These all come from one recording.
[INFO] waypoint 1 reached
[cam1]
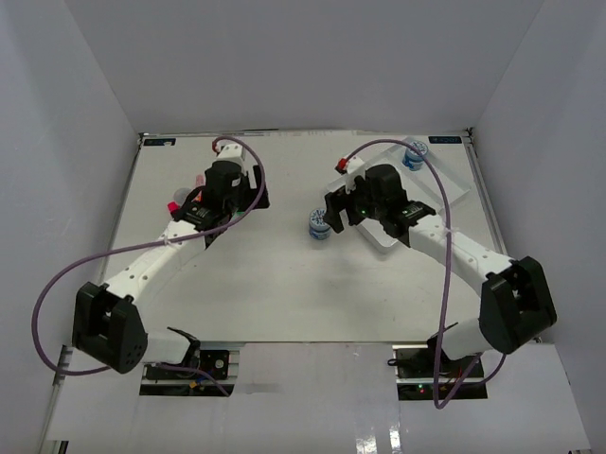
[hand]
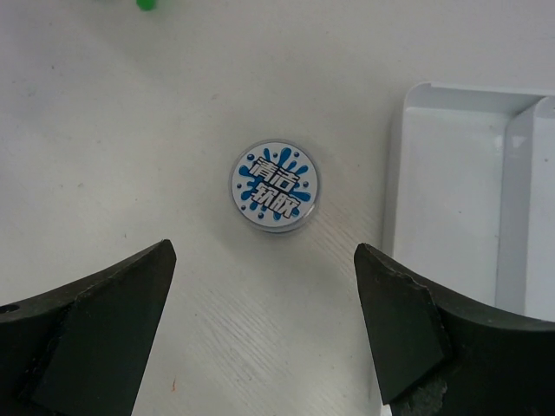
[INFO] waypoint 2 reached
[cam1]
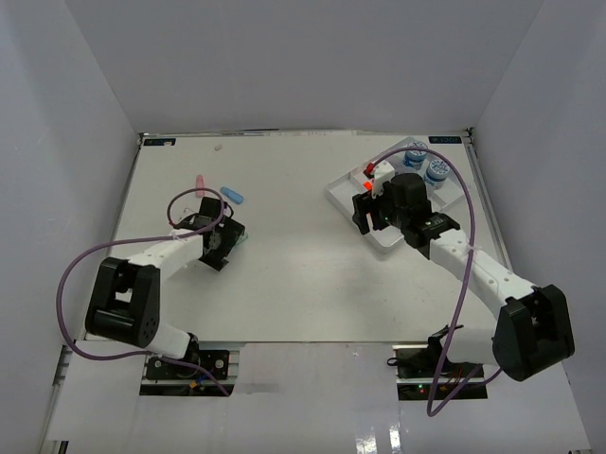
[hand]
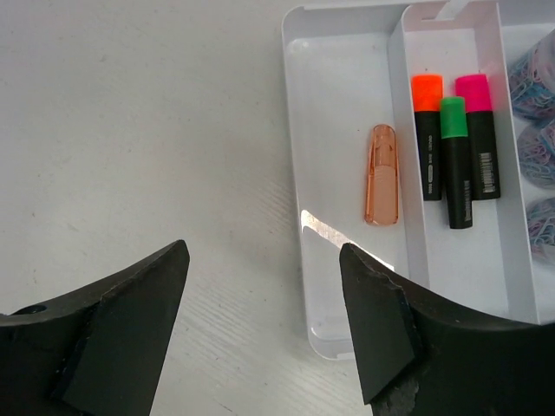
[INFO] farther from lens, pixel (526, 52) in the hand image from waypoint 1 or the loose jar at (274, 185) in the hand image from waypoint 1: pixel (526, 52) in the hand image from waypoint 1
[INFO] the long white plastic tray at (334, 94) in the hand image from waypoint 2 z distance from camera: 297mm
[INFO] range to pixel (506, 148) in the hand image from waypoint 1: 280mm
